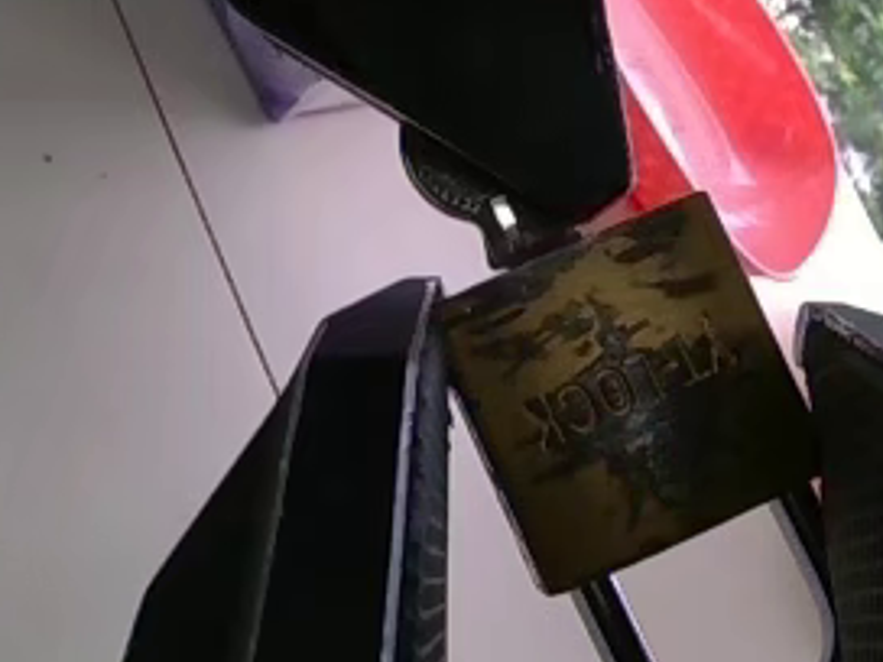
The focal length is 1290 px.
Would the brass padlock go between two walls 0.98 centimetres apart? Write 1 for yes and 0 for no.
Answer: 0
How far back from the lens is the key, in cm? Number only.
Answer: 10.0
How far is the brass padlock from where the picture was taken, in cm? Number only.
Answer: 10.0
